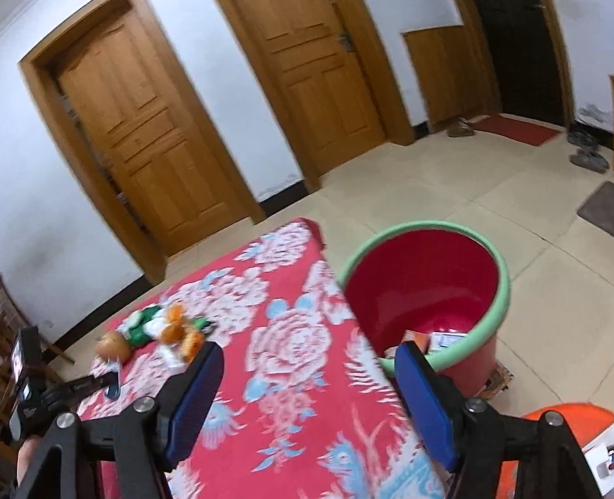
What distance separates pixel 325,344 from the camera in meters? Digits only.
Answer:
0.33
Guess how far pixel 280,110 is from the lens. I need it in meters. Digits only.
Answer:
1.80
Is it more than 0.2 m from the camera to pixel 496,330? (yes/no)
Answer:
Yes.
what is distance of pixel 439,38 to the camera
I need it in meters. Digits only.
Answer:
1.78
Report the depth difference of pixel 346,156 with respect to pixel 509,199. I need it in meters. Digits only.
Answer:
1.13
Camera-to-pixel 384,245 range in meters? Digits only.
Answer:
0.46
